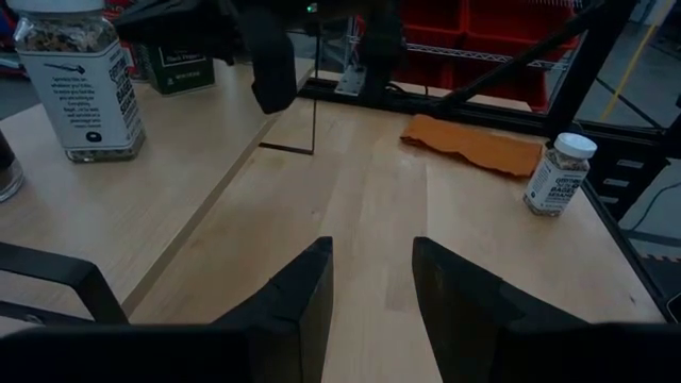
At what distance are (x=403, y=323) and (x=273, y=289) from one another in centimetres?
28.7

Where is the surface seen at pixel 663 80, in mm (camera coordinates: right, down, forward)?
(3303, -1182, 3519)

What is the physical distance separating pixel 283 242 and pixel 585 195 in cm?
47.4

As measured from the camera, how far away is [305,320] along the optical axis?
0.063 m

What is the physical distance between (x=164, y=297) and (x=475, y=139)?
0.551m

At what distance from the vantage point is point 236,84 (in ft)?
1.222

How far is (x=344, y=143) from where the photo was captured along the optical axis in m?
0.594

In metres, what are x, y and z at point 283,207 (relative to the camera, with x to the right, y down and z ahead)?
(-0.077, 0.017, 0.446)

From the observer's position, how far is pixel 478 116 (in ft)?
2.276

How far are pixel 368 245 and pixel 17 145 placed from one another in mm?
324

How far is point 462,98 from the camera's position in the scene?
0.697 meters

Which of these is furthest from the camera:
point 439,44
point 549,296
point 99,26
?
point 439,44

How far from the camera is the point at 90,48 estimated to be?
19.8 cm

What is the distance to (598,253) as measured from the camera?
43.1cm

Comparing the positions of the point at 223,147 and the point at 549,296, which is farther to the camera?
the point at 549,296

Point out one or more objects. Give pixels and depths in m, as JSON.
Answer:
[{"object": "white-labelled jar", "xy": [75, 85], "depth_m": 0.196}]

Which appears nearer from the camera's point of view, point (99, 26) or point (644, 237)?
point (99, 26)

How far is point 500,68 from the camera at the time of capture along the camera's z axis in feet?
2.120
